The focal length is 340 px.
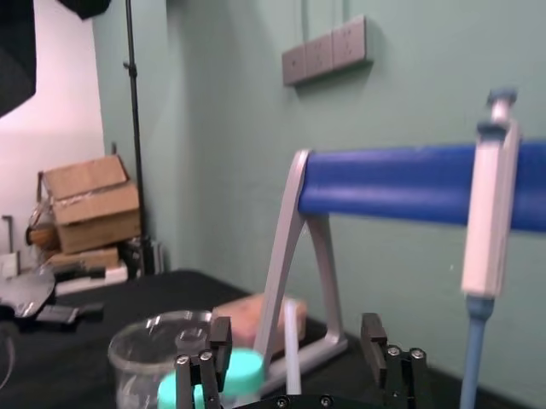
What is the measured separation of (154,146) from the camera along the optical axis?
5.711 ft

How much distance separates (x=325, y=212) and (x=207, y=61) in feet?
3.65

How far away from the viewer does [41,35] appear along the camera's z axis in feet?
7.24

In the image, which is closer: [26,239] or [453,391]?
[453,391]

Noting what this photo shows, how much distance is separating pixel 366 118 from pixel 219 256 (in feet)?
2.71

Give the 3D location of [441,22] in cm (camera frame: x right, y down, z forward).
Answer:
(31.1, -35.4, 62.7)

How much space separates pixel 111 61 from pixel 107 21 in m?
0.25

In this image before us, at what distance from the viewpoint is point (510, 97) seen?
235mm

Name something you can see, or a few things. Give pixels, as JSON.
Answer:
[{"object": "rod", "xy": [290, 342]}]

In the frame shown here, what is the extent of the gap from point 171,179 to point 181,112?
0.33 meters

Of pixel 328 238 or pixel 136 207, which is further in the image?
pixel 136 207

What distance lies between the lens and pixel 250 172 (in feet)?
3.73

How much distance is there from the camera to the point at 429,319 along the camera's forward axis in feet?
2.30

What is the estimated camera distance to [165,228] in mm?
1756

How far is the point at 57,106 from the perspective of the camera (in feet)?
7.52

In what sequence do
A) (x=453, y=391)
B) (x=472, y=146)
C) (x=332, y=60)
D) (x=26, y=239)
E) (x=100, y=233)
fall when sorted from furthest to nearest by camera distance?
1. (x=26, y=239)
2. (x=100, y=233)
3. (x=332, y=60)
4. (x=453, y=391)
5. (x=472, y=146)

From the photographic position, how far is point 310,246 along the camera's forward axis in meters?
0.94

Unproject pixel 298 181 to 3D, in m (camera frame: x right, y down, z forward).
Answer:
(0.025, -0.032, 0.386)
